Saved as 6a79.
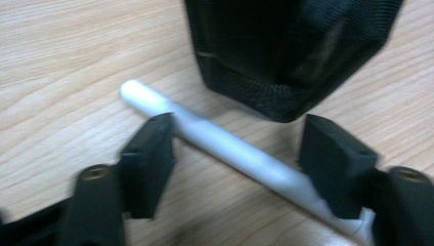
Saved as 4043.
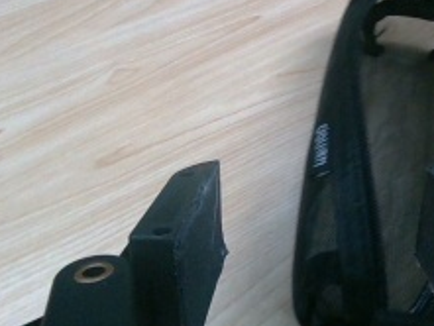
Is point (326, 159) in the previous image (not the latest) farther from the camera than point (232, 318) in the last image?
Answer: no
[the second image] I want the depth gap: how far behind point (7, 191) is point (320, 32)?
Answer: 56 mm
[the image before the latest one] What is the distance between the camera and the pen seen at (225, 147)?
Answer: 101 mm
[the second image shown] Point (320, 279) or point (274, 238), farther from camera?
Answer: point (274, 238)
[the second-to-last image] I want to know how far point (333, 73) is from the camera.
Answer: 73 mm
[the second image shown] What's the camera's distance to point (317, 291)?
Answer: 130 mm
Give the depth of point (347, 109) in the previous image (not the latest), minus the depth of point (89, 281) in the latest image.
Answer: 50 mm
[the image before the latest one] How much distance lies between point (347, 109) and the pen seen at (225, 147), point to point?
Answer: 69 mm
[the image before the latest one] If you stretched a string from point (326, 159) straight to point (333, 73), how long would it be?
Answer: 29 mm
